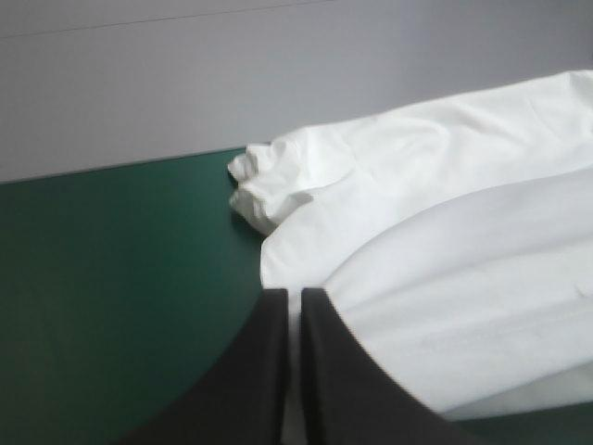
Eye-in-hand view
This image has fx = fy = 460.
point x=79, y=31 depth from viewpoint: 66 cm.
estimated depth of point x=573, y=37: 68 cm.
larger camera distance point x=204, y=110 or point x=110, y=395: Point x=204, y=110.
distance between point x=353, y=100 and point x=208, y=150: 20 cm.
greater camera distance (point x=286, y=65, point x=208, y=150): Point x=286, y=65.
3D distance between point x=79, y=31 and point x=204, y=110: 25 cm.
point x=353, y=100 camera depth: 58 cm.
